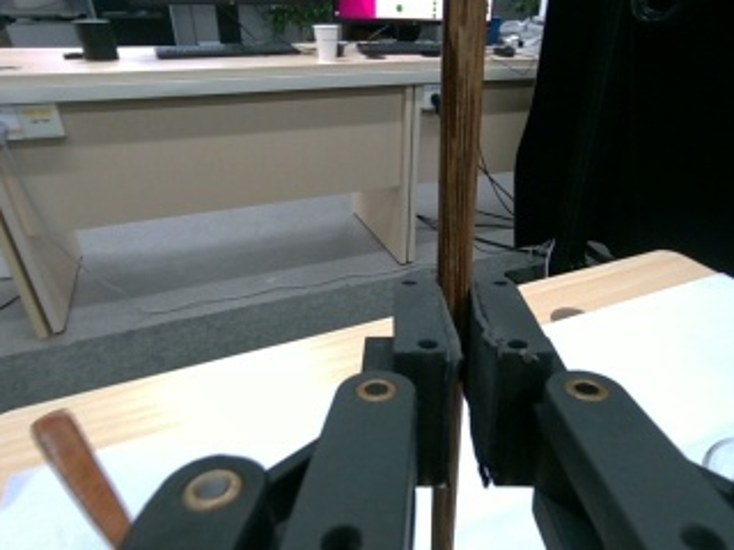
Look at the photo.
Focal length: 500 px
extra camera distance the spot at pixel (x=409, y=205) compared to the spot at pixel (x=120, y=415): 143.5 centimetres.
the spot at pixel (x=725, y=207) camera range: 119.3 centimetres.
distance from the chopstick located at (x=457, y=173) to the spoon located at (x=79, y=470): 23.6 centimetres.
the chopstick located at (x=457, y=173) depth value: 9.0 centimetres.
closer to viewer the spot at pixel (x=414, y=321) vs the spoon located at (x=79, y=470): The spot at pixel (x=414, y=321).
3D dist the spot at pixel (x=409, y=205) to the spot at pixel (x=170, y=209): 81.3 centimetres.
